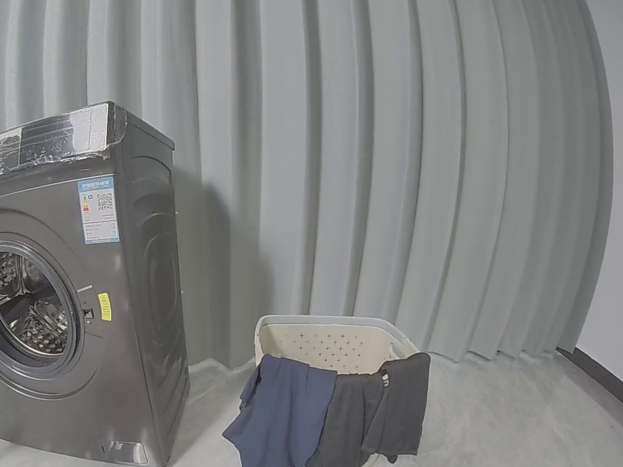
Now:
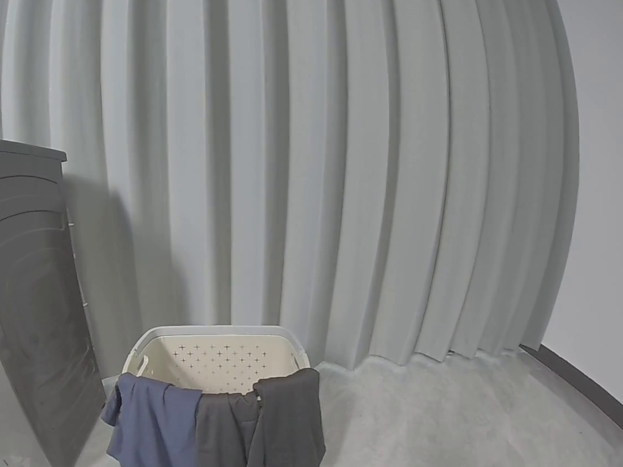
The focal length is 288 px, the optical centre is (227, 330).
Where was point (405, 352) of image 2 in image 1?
[461, 350]
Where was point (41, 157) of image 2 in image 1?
[161, 143]
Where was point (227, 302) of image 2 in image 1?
[308, 297]
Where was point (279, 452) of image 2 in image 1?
[394, 428]
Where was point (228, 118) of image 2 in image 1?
[321, 124]
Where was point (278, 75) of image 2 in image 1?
[367, 88]
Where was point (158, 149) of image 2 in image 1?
[254, 147]
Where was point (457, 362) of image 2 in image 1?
[503, 361]
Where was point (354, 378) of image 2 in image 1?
hidden
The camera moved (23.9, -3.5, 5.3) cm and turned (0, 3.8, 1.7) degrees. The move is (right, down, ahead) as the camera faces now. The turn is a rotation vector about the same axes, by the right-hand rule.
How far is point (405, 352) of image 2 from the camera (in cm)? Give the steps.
Same point in image 1: (461, 350)
Lens distortion: too large to triangulate
Depth by eye ~ 112.1 cm
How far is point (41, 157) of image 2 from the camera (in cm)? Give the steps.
Same point in image 1: (161, 143)
Lens distortion: too large to triangulate
Depth by eye ~ 56.5 cm
